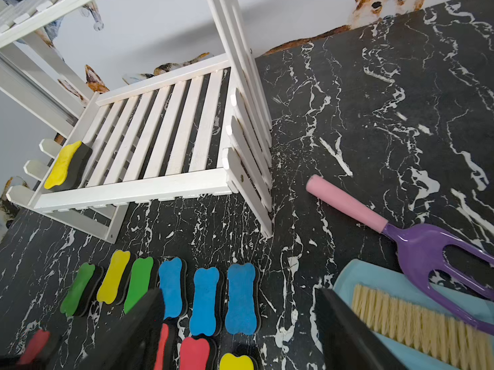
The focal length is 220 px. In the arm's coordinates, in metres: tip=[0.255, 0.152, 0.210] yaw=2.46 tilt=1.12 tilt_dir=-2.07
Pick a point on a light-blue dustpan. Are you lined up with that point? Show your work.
Light-blue dustpan: at (362, 273)
Where the gripper would land if lowered straight down: (309, 328)
Offset right in the image: about 0.066 m
Offset up in the image: about 0.049 m
Image right, in the arm's axes = (cos(yaw), sin(yaw)) = (cos(2.46), sin(2.46)) = (-0.777, 0.630)
Image up, in the arm's axes = (-sin(yaw), cos(yaw)) = (-0.630, -0.777)
Move = offset right * image right + offset up * image up = 0.066 * (-0.777, 0.630) + 0.049 * (-0.630, -0.777) = (-0.082, 0.004) m
Goal = tip + move = (0.255, 0.152) + (-0.082, 0.004) = (0.173, 0.156) m
Distance to move = sqrt((-0.082)^2 + 0.004^2) = 0.082 m
Lined up (within 0.02 m)? 0.082 >= 0.02, so no
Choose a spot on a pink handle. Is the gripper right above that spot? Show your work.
Pink handle: at (333, 195)
Where the gripper would land if lowered straight down: (309, 328)
Offset right in the image: about 0.056 m
Offset up in the image: about 0.134 m
Image right, in the arm's axes = (cos(yaw), sin(yaw)) = (cos(2.46), sin(2.46)) = (-0.777, 0.630)
Image up, in the arm's axes = (-sin(yaw), cos(yaw)) = (-0.630, -0.777)
Move = offset right * image right + offset up * image up = 0.056 * (-0.777, 0.630) + 0.134 * (-0.630, -0.777) = (-0.128, -0.069) m
Goal = tip + move = (0.255, 0.152) + (-0.128, -0.069) = (0.127, 0.083) m
Distance to move = sqrt((-0.128)^2 + (-0.069)^2) = 0.145 m
Lined up (within 0.02 m)? 0.145 >= 0.02, so no
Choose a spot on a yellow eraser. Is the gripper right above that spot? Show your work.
Yellow eraser: at (108, 291)
Where the gripper would land if lowered straight down: (309, 328)
Offset right in the image: about -0.287 m
Offset up in the image: about 0.046 m
Image right, in the arm's axes = (cos(yaw), sin(yaw)) = (cos(2.46), sin(2.46)) = (-0.777, 0.630)
Image up, in the arm's axes = (-sin(yaw), cos(yaw)) = (-0.630, -0.777)
Move = offset right * image right + offset up * image up = -0.287 * (-0.777, 0.630) + 0.046 * (-0.630, -0.777) = (0.194, -0.217) m
Goal = tip + move = (0.255, 0.152) + (0.194, -0.217) = (0.449, -0.065) m
Distance to move = sqrt(0.194^2 + (-0.217)^2) = 0.291 m
Lined up (within 0.02 m)? 0.291 >= 0.02, so no
